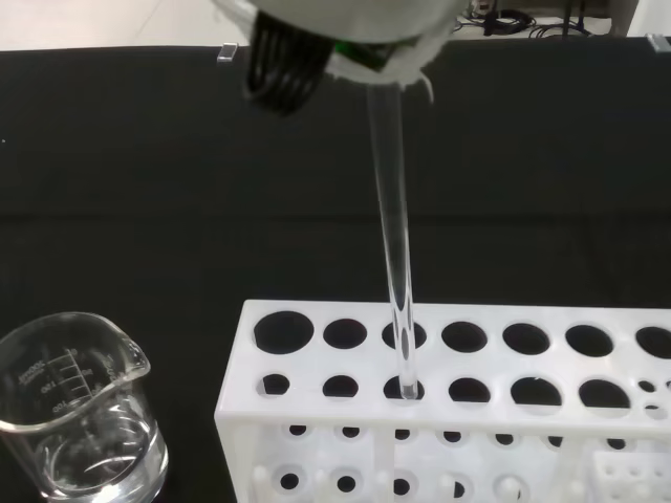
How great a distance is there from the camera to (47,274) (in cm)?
48.6

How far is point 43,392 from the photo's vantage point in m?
0.33

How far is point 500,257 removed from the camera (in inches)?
18.75

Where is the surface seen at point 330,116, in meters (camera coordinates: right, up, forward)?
(-0.008, 0.137, 0.643)

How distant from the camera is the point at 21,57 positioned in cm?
78.4

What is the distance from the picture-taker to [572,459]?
0.904 feet

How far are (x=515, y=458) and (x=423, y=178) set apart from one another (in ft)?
0.90

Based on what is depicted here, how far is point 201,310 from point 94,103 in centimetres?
35.0

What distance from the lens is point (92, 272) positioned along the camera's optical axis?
0.48 m

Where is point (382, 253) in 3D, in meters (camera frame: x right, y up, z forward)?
(0.033, 0.000, 0.486)

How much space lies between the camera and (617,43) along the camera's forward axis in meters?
0.74

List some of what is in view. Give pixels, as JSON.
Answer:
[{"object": "beaker", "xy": [73, 408]}]

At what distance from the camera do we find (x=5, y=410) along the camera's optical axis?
0.30 meters

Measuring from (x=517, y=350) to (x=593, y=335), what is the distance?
3.7 cm

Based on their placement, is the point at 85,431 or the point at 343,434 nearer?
the point at 85,431

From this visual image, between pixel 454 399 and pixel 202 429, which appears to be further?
pixel 202 429

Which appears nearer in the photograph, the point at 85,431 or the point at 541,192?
the point at 85,431

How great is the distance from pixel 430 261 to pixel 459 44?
1.254 ft
